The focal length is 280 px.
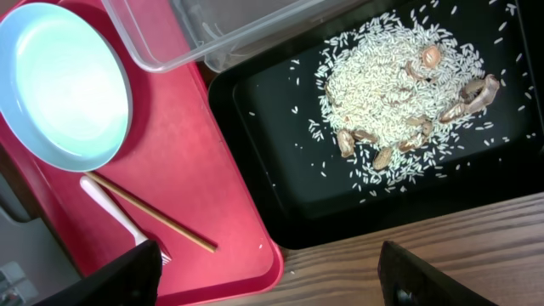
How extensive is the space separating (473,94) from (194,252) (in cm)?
34.7

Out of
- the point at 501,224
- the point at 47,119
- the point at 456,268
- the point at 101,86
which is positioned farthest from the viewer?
the point at 47,119

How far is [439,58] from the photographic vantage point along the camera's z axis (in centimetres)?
23.1

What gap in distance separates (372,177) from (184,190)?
213mm

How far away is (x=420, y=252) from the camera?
0.29m

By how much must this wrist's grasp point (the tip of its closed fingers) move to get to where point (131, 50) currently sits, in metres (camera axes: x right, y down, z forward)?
(-0.092, -0.103, 0.088)

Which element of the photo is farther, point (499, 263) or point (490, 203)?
point (499, 263)

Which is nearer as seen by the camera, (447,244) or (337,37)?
(337,37)

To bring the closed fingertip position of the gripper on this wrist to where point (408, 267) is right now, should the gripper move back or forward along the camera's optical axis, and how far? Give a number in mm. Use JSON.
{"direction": "back", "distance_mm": 20}

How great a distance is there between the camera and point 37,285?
38.0cm

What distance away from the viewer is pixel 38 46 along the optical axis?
1.009 ft

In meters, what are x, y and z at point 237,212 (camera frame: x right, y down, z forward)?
(-0.037, 0.070, 0.323)

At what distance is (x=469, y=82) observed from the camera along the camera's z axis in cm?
23.1

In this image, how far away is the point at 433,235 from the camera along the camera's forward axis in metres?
0.28

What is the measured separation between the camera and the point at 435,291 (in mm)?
63

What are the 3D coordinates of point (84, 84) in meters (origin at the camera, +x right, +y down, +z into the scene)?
(-0.212, -0.078, 0.314)

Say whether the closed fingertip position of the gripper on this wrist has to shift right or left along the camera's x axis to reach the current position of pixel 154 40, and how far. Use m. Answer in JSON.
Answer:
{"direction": "left", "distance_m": 0.085}

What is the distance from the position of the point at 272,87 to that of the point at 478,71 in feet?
0.58

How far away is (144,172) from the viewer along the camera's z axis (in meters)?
0.34

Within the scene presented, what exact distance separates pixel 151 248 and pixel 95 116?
298 millimetres

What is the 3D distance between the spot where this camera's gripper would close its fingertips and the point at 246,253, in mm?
259

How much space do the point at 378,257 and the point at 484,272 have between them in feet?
0.34

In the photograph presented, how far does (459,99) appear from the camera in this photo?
9.30 inches

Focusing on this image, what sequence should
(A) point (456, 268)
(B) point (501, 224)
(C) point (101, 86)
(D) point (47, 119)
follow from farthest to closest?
(D) point (47, 119) > (C) point (101, 86) > (A) point (456, 268) > (B) point (501, 224)

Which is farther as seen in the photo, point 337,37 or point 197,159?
point 197,159

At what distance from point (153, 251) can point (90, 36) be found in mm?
299

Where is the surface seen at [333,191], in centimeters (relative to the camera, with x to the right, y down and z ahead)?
(6.7, 4.1, 28.9)
